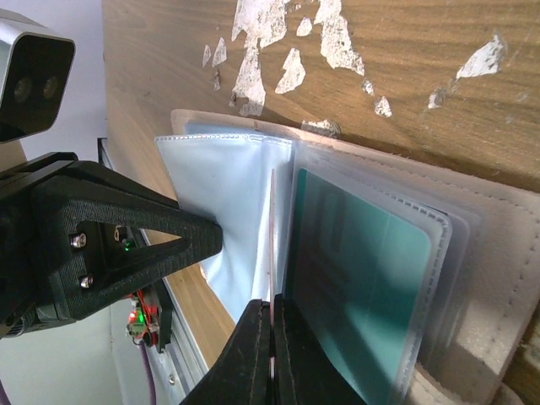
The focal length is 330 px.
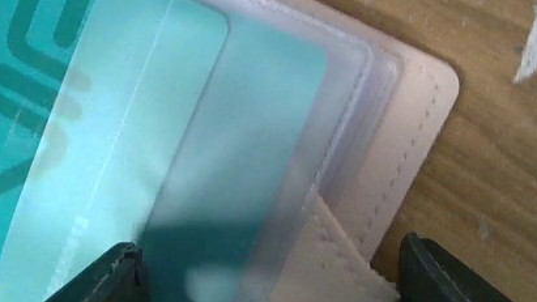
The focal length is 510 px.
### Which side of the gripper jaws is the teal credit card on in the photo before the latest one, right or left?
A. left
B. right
B

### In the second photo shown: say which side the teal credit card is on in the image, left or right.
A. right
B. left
B

